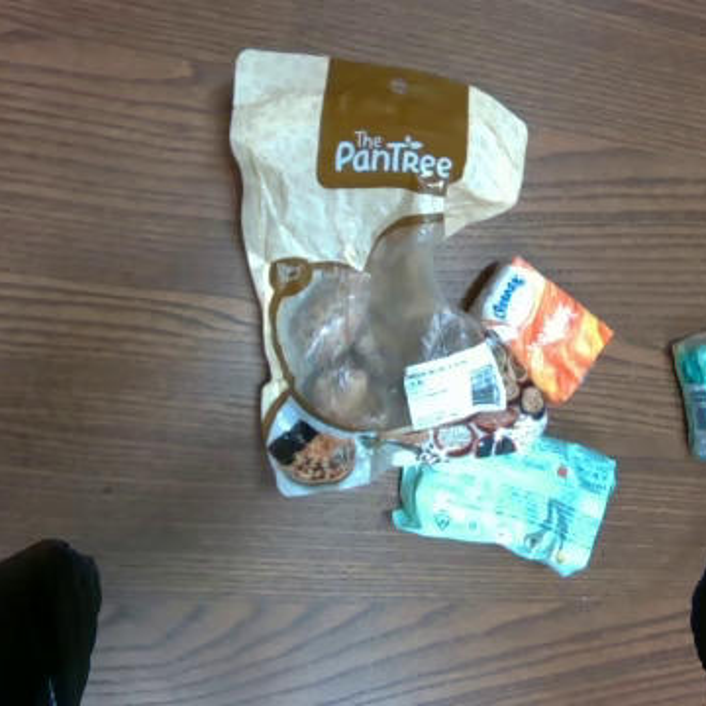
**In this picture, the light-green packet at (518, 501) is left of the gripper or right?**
Confirmed: right.

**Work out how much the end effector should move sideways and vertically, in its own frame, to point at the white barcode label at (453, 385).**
The gripper should go 32 millimeters right and 77 millimeters down.

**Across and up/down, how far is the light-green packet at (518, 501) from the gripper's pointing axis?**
In the end effector's frame, pointing the fingers straight at the light-green packet at (518, 501) calls for a shift of 71 millimeters right and 151 millimeters down.

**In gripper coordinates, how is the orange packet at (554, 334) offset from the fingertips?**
The TCP reaches the orange packet at (554, 334) after a tool-frame translation of 91 millimeters right, 72 millimeters down and 249 millimeters forward.

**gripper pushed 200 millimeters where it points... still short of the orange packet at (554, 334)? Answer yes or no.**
Yes

